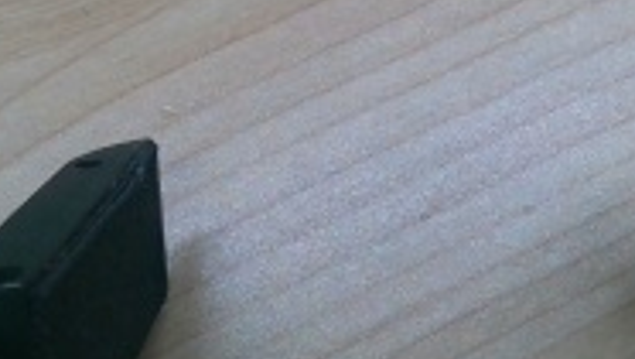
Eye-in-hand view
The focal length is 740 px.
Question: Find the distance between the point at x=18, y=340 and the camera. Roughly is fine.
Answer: 6 centimetres

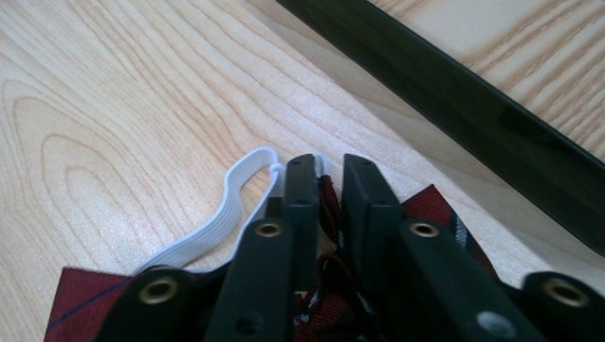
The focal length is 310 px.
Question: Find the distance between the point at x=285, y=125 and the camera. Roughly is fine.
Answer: 13 centimetres

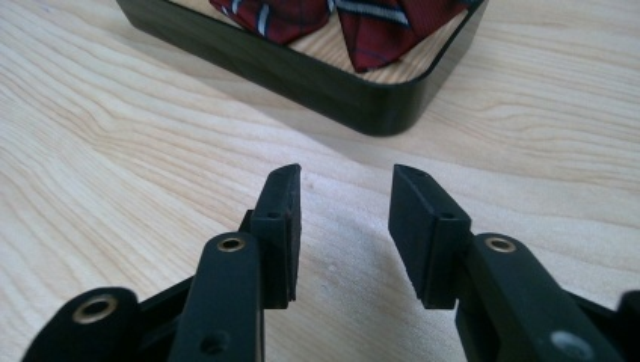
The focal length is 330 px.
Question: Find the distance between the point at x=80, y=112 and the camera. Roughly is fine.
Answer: 17 centimetres

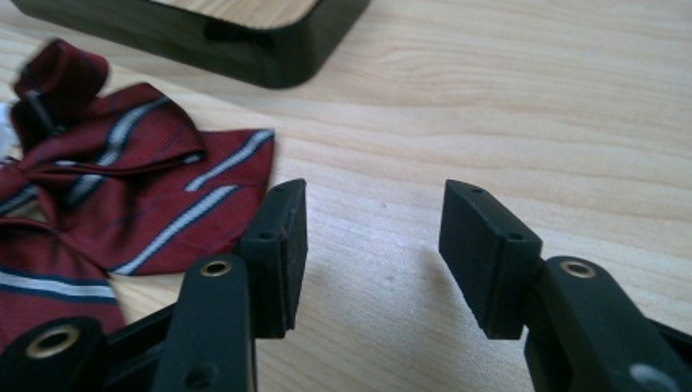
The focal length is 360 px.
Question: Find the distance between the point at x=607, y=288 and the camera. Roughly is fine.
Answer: 6 centimetres

